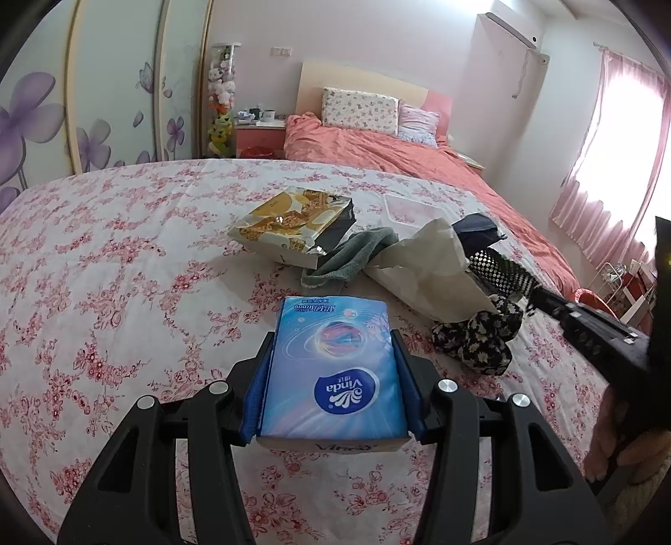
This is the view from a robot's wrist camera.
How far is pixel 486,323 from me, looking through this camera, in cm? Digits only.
15.9
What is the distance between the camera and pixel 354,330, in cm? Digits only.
10.7
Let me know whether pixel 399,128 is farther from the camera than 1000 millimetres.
Yes.
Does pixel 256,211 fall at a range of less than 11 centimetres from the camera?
No.
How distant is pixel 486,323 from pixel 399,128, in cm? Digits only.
229.3
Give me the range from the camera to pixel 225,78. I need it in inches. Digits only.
59.9
